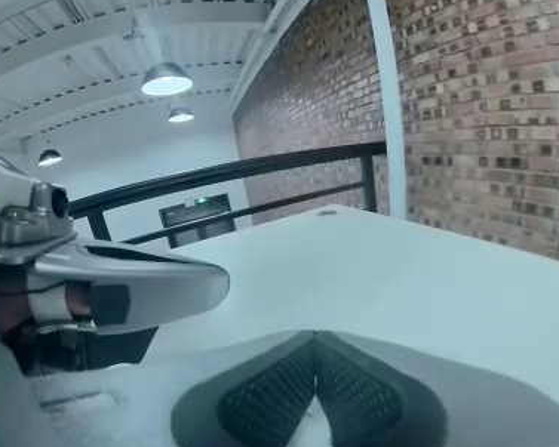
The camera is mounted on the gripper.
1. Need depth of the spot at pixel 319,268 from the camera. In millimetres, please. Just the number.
404
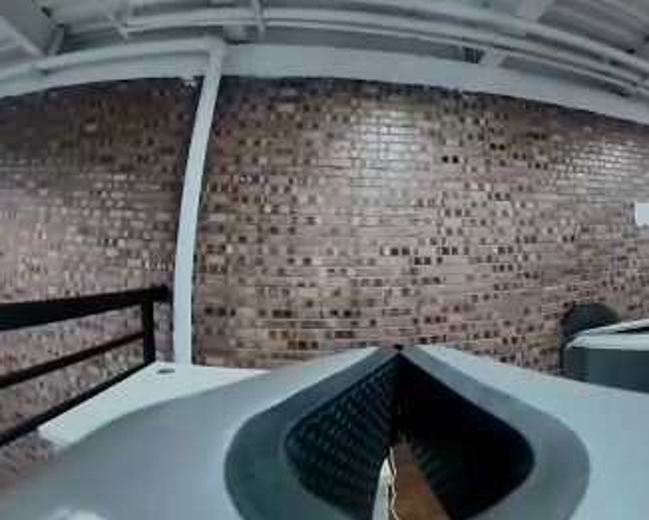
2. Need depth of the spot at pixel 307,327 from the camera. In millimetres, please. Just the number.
1785
